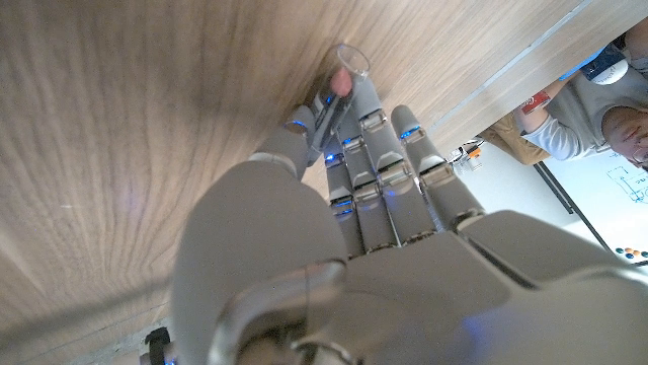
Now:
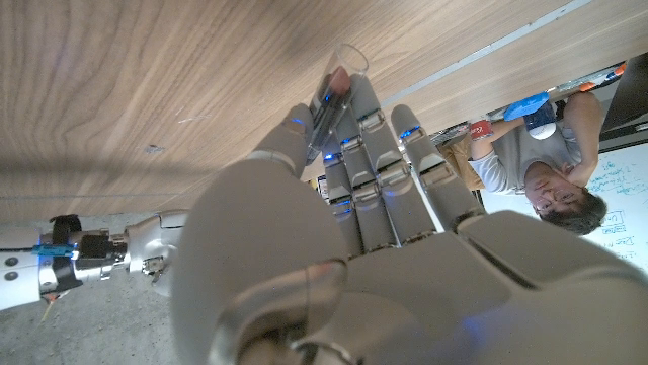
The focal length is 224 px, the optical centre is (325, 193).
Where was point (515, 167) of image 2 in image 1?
[585, 123]
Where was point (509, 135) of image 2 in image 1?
[563, 92]
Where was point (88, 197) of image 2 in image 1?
[170, 301]
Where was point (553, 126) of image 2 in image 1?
[624, 63]
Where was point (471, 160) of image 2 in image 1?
[525, 134]
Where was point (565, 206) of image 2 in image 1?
out of view
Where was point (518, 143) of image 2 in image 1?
[578, 96]
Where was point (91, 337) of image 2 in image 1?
out of view
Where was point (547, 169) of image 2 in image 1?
[631, 112]
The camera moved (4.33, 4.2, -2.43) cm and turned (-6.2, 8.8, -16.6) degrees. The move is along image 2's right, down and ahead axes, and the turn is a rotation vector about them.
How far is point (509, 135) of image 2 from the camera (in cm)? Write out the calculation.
In image 1: (563, 92)
Lens distortion: small, but non-square pixels can throw off triangulation
Depth: about 110.8 cm
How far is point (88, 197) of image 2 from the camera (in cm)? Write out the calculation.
In image 1: (170, 301)
Lens distortion: small, but non-square pixels can throw off triangulation
Depth: about 44.6 cm
